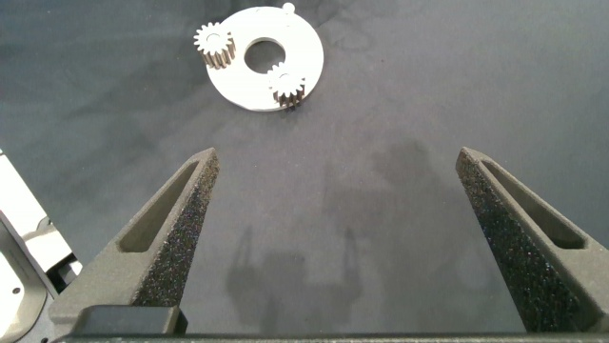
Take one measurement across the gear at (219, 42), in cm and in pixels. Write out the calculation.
Real span ~ 3.9 cm
Edges: (201, 54), (231, 36)
Span in the image = sqrt((231 - 201)**2 + (54 - 36)**2) = 35 px
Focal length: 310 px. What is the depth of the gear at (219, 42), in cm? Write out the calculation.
Depth = focal length * real span / span in the image = 310 * 3.9 / 35 = 34.5 cm
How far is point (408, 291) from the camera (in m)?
0.316
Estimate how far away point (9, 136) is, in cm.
33.5
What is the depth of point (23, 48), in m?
0.360
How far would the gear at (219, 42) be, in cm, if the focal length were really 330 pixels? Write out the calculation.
Depth = focal length * real span / span in the image = 330 * 3.9 / 35 = 36.8 cm
